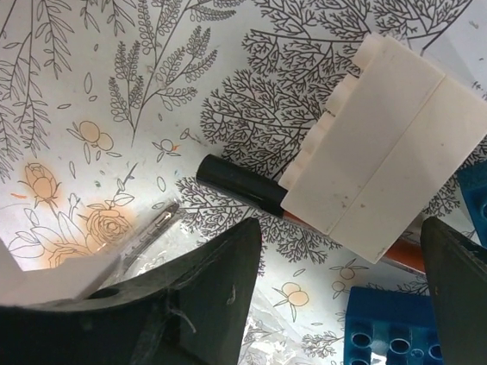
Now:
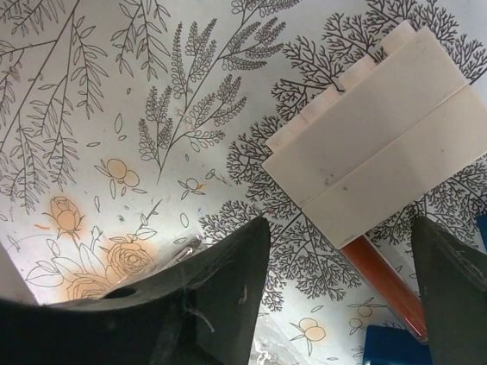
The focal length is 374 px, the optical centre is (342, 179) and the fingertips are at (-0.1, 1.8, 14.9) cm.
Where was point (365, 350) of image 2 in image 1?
[348, 313]
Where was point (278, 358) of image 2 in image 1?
[263, 325]
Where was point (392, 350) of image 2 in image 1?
[374, 312]
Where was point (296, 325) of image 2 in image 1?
[279, 290]
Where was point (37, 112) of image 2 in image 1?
[4, 73]
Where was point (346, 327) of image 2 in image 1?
[329, 291]
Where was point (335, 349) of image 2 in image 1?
[319, 314]
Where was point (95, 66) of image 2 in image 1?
[59, 22]
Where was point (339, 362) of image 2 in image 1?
[323, 327]
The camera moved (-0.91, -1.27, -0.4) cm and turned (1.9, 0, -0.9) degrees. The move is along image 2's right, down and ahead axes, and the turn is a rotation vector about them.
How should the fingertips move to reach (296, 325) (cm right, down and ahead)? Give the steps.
Same point in image 1: (279, 290)
Lens distortion: small
Corrected for the turn = (279, 290) rotated by (-1.9, 0, 0.9) degrees = (276, 303)
Shift in y = 303 - 325 = -22 px
Pixels from centre = 303 - 179 = 124 px
Depth = (focal length * move down - pixels from centre * move ahead) / shift = (374 * (-1.27) - 124 * (-0.4)) / (-22) = (-474.98 - (-49.6)) / (-22) = -425.38 / (-22) = 19.3 cm
Right of the camera = (x - centre x) * depth / focal length = (296 - 342) * 19.3 / 374 = -2.4 cm
Down from the camera = (y - centre y) * depth / focal length = (325 - 179) * 19.3 / 374 = 7.5 cm
Offset = (right, down, depth) - fingertips = (-2.4, 7.5, 19.3) - (-0.1, 1.8, 14.9) = (-2.3, 5.7, 4.4) cm
Would closing now pinch that exact spot? no
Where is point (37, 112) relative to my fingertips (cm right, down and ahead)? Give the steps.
Same point in image 1: (4, 73)
Lens distortion: small
Corrected for the turn = (4, 73) rotated by (-1.9, 0, 0.9) degrees = (9, 81)
Shift in y = 81 - 112 = -31 px
Pixels from centre = 81 - 179 = -98 px
Depth = (focal length * move down - pixels from centre * move ahead) / shift = (374 * (-1.27) - (-98) * (-0.4)) / (-31) = (-474.98 - 39.2) / (-31) = -514.18 / (-31) = 16.6 cm
Right of the camera ≈ -13.7 cm
Down from the camera ≈ -3.0 cm
Offset = (right, down, depth) - fingertips = (-13.7, -3.0, 16.6) - (-0.1, 1.8, 14.9) = (-13.6, -4.8, 1.7) cm
Would closing now pinch that exact spot? no
